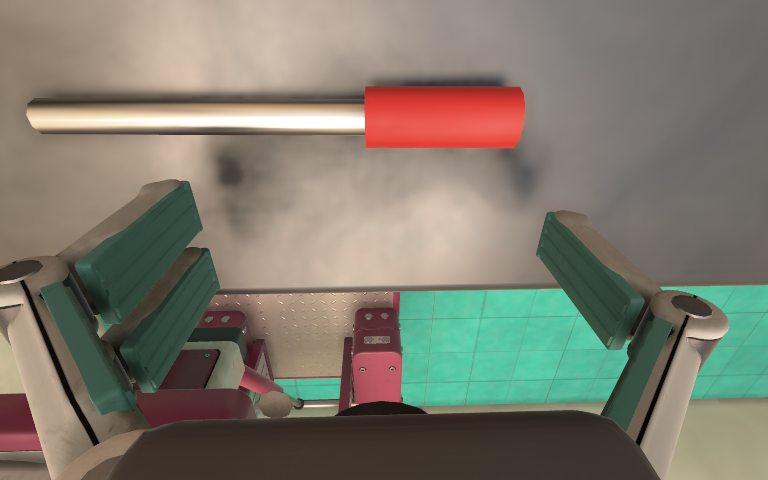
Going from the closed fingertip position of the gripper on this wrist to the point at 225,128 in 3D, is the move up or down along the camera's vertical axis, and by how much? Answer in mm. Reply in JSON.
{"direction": "up", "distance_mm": 35}

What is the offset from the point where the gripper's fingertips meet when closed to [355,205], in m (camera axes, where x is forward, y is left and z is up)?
(0.020, 0.009, 0.013)

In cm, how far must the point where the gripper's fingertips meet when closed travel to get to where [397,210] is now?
2.5

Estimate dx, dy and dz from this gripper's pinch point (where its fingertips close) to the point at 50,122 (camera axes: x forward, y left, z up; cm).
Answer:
(-1.3, 10.6, 3.7)

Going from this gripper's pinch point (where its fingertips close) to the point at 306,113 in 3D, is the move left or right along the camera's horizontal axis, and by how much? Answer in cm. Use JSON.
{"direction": "left", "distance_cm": 2.2}

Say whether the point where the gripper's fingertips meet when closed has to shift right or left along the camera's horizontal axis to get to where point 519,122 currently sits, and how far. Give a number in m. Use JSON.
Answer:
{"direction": "right", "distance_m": 0.046}

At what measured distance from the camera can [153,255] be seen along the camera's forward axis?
0.327 ft

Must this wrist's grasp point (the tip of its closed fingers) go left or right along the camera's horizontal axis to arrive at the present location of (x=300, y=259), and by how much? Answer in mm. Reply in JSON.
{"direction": "left", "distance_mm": 35}

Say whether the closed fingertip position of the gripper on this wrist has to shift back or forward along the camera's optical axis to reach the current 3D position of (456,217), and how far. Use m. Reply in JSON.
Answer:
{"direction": "forward", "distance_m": 0.024}

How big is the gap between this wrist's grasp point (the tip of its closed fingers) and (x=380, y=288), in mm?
51

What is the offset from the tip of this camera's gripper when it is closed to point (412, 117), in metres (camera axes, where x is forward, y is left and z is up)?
(-0.018, -0.012, 0.037)

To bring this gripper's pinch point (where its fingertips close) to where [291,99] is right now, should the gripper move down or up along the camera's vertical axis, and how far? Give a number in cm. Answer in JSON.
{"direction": "up", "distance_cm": 4.5}

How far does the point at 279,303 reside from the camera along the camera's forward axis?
0.972m

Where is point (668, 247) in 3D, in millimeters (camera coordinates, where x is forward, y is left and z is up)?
(168, -131, -3)

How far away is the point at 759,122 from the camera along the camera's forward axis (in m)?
0.139

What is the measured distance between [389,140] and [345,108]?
1.7 centimetres

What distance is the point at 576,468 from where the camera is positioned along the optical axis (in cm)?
2.0

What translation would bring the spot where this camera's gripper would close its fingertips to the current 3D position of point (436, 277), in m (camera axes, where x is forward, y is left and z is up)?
(0.041, -0.028, -0.020)

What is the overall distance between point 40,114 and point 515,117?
0.153m
